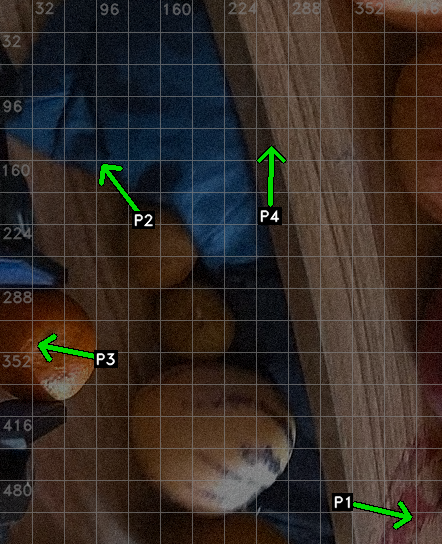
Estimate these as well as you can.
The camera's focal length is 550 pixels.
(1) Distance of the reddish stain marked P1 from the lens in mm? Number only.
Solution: 191
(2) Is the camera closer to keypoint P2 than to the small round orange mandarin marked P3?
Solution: no
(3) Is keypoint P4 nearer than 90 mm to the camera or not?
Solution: no
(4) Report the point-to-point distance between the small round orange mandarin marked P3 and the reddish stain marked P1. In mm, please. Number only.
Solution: 155
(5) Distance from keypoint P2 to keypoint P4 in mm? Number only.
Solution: 57
